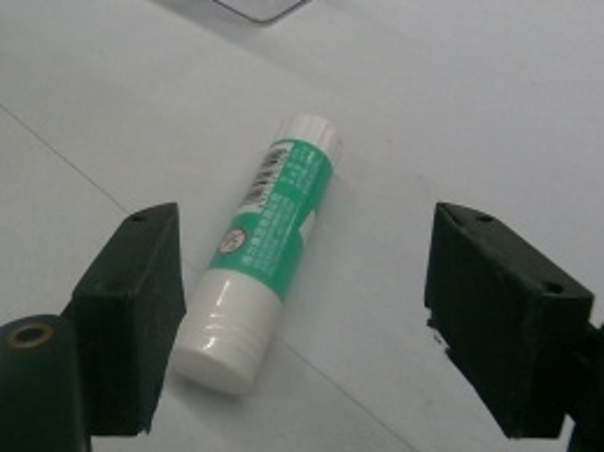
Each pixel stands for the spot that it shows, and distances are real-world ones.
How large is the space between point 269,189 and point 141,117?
0.282 feet

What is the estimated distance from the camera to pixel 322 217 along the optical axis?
187 millimetres

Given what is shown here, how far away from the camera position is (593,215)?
0.646 ft

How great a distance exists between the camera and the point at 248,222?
152mm

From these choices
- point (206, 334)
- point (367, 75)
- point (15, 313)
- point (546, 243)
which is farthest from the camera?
point (367, 75)

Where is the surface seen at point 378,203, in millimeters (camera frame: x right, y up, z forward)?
(28, 8, 193)

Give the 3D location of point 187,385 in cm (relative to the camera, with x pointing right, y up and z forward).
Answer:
(-3.4, -4.7, 14.8)

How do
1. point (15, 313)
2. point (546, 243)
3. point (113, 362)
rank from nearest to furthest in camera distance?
point (113, 362) < point (15, 313) < point (546, 243)

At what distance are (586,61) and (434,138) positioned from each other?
0.327ft

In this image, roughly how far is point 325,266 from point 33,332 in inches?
4.63

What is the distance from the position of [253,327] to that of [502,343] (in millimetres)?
74

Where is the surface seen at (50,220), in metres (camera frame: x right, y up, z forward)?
(-0.092, 0.002, 0.178)

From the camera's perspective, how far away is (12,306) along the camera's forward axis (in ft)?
0.52

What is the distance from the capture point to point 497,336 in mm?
78

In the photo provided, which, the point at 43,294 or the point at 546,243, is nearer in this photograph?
the point at 43,294

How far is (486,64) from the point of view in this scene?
9.72 inches

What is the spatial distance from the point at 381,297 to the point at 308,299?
0.02 meters

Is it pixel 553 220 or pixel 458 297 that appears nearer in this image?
pixel 458 297

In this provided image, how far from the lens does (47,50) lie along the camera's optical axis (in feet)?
0.77

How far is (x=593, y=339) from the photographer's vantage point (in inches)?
2.76

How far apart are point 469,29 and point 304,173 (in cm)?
15.3

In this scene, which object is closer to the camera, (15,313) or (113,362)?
(113,362)

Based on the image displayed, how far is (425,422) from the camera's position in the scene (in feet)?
0.49
